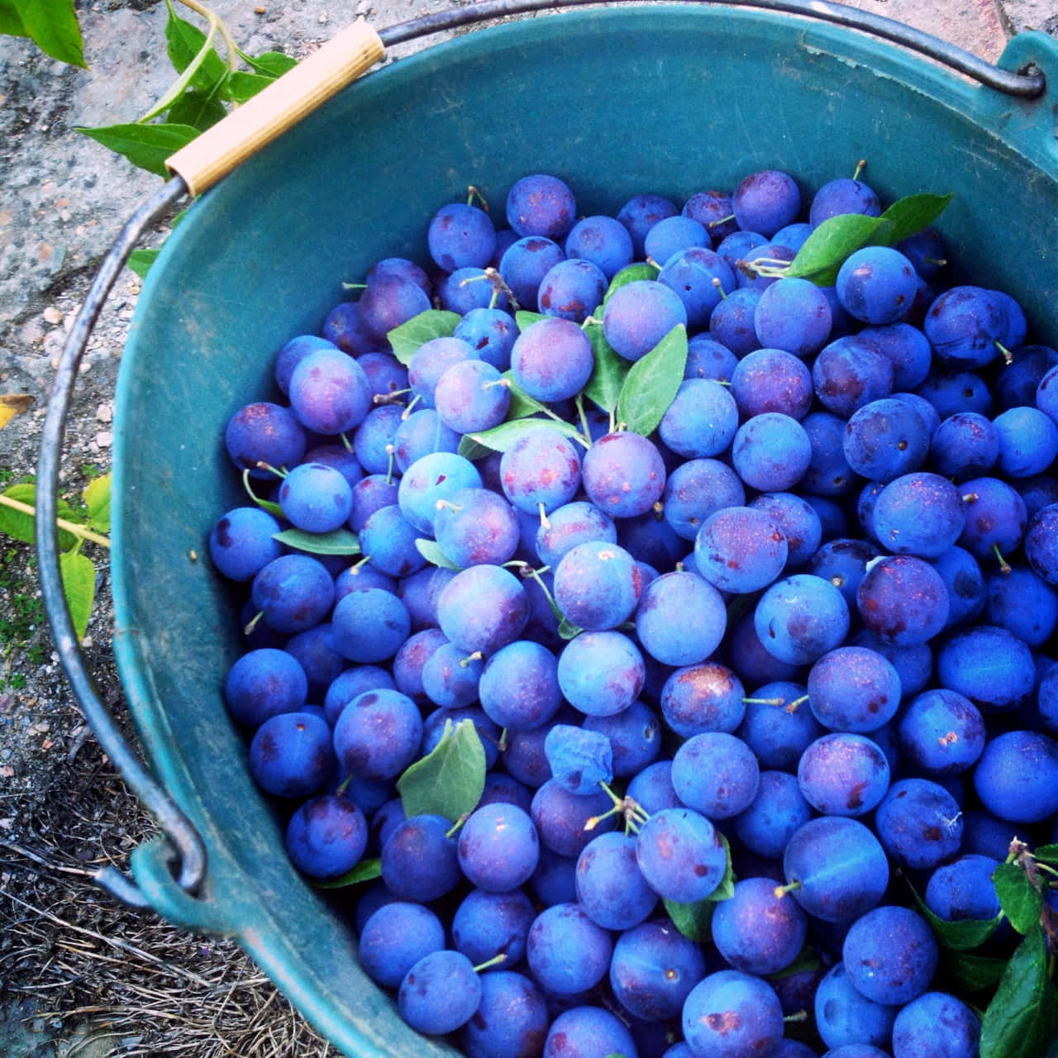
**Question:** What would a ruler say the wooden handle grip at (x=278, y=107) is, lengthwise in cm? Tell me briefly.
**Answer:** That's around 8.7 cm.

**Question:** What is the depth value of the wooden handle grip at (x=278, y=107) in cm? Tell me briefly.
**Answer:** It's roughly 52.4 cm from the lens.

